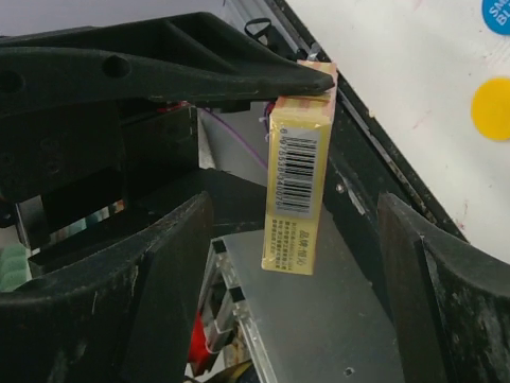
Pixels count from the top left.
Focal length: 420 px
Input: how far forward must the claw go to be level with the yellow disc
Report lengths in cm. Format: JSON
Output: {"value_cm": 15.4}
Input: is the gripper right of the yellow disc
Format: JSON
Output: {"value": false}
